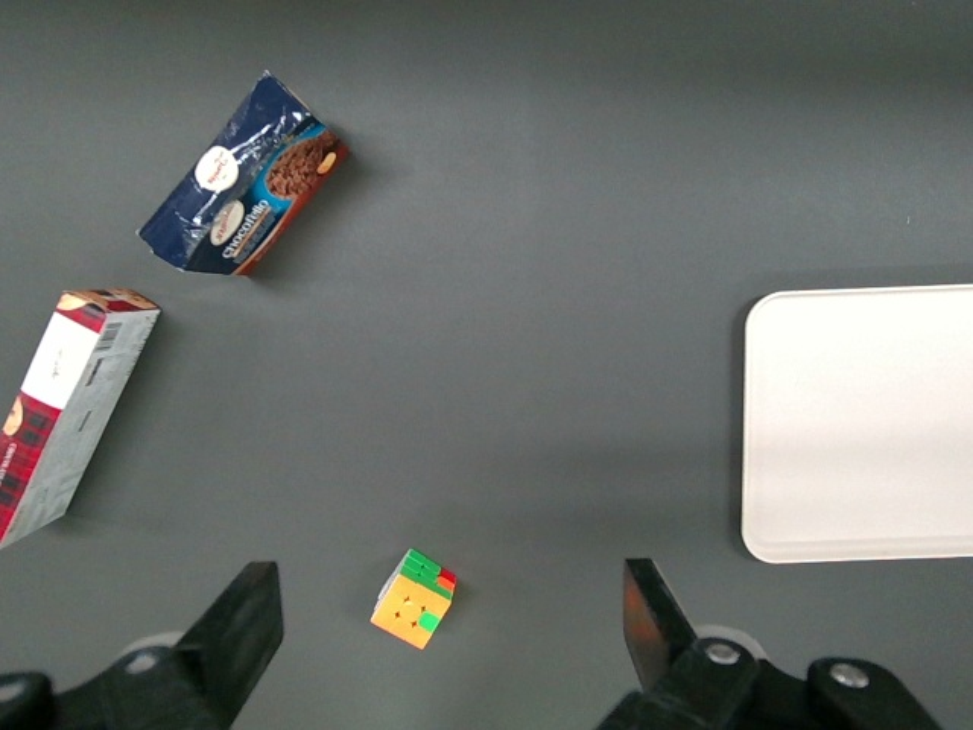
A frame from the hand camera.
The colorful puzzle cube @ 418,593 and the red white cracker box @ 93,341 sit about 35.0 centimeters from each other.
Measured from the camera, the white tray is 56.5 centimeters away.
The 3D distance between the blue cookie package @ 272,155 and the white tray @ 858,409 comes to 56.8 centimeters.
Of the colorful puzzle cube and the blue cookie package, the colorful puzzle cube is less tall.
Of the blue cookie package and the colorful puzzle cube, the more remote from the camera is the colorful puzzle cube.
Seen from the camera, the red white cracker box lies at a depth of 48.4 centimeters.
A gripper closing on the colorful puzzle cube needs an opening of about 6.1 centimeters.
